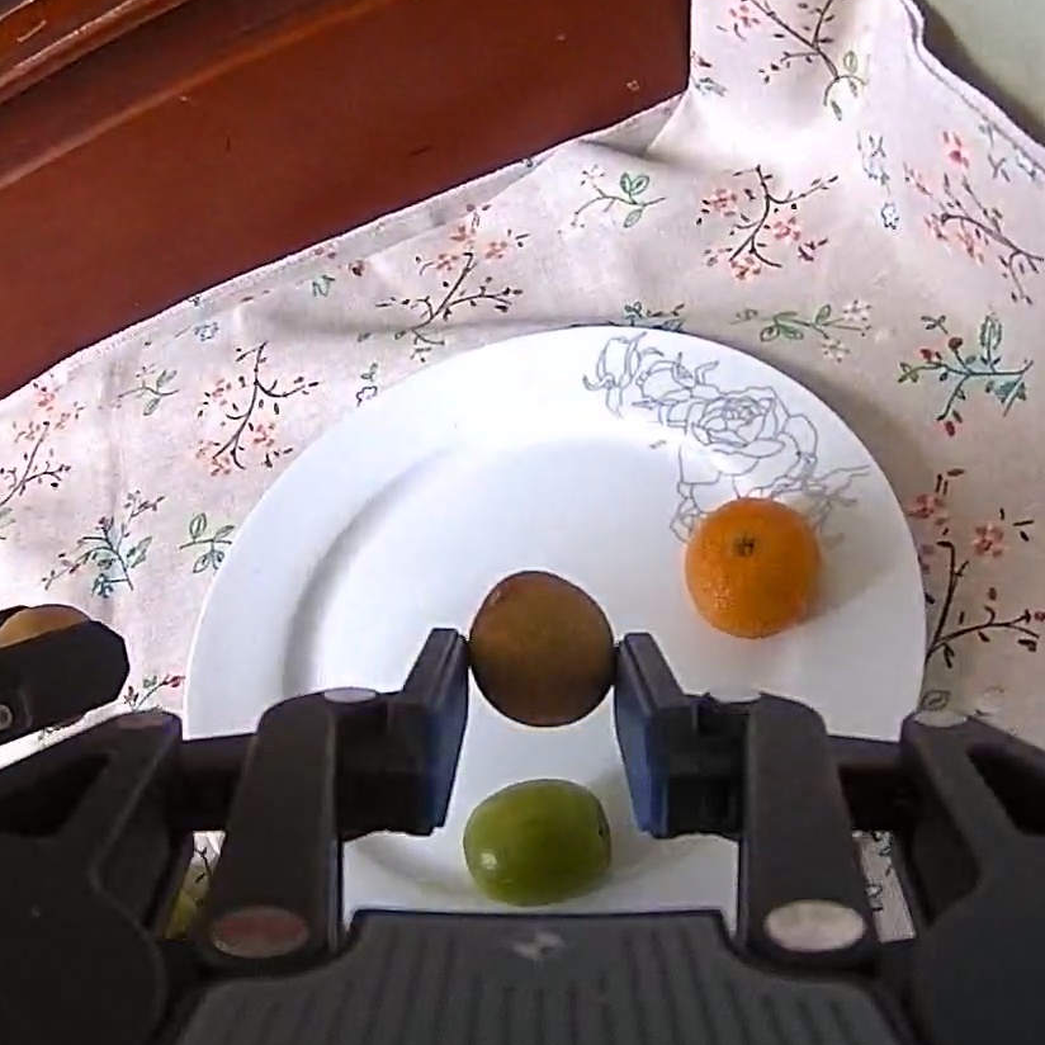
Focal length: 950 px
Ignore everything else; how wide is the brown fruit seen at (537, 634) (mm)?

To fit around the brown fruit seen at (537, 634), the fingers should spread 24 mm.

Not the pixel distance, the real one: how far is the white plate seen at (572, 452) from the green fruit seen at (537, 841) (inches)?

Straight-line distance, the white plate seen at (572, 452) to the green fruit seen at (537, 841): 5 in.

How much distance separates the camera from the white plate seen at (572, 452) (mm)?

In this image, the depth of the white plate seen at (572, 452) is roughly 288 mm.

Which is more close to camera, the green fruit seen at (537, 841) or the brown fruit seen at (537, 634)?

Of the green fruit seen at (537, 841) and the brown fruit seen at (537, 634), nearest the camera position is the brown fruit.

